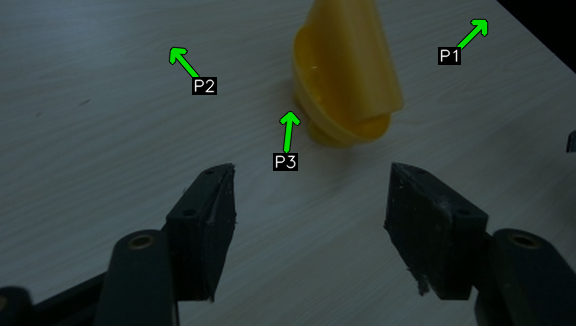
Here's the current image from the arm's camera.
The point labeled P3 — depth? About 11.3 in
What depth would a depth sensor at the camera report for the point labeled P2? About 11.2 in
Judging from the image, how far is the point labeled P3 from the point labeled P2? About 5.1 in
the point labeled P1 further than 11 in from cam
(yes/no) Yes
